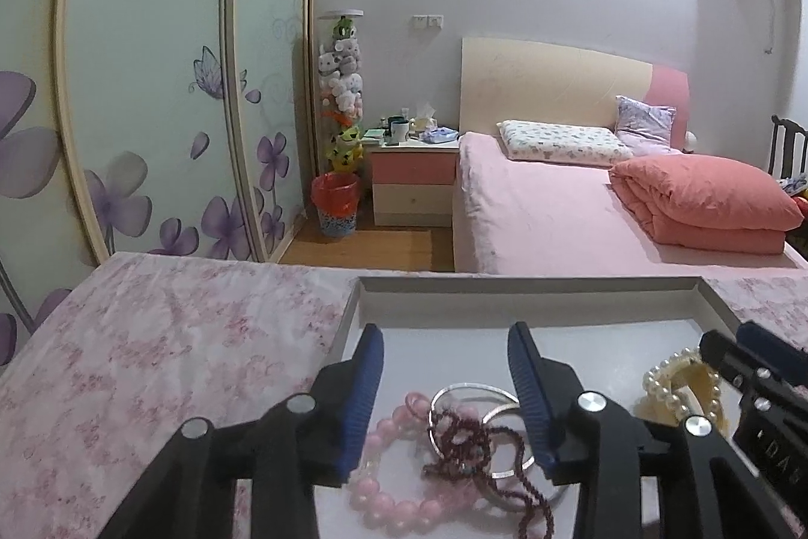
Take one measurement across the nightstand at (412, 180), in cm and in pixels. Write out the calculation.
True size ≈ 46.0 cm
Opposite edges: (412, 140), (412, 225)
Size in pixels = 225 - 140 = 85 px
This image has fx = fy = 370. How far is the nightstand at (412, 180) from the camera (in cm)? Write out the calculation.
Depth = focal length × true size / size in pixels = 370 × 46.0 / 85 = 200.2 cm
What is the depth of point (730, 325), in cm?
25.2
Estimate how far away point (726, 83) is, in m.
1.87
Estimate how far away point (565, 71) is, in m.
1.86
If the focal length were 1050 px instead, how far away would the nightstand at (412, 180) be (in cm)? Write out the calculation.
Depth = focal length × true size / size in pixels = 1050 × 46.0 / 85 = 568.2 cm
